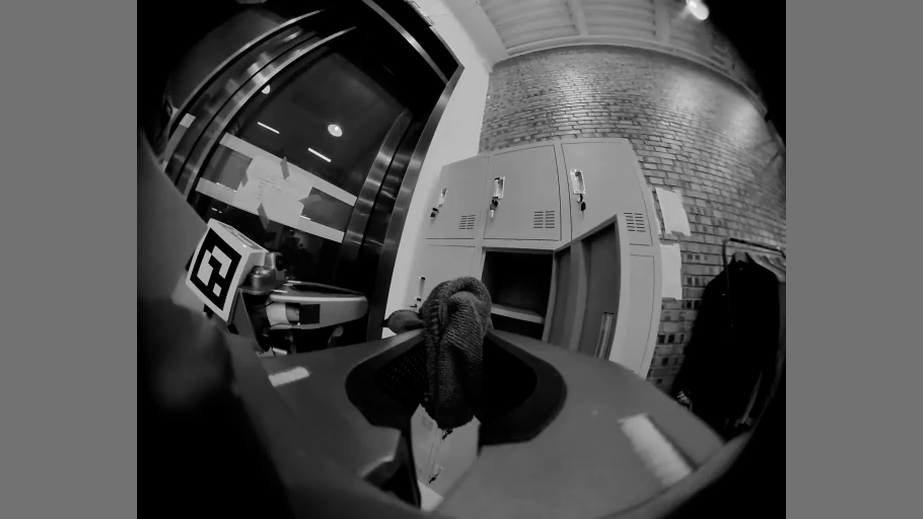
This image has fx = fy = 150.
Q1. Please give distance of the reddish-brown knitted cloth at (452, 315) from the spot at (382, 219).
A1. ~66.6 cm

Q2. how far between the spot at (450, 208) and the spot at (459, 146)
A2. Around 68.9 cm.

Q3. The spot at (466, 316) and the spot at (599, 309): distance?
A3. Straight line: 27.7 cm.

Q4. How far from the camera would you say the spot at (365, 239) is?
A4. Looks like 66.6 cm.

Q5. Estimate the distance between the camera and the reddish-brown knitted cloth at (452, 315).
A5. Looks like 7.7 cm.

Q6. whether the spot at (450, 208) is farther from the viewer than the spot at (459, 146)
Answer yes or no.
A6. no

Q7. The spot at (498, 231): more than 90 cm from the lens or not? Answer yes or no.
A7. no

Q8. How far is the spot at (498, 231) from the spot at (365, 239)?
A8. Best guess: 60.6 cm.

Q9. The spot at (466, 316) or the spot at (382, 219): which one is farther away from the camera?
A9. The spot at (382, 219).

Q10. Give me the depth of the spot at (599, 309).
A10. The depth is 20.2 cm.

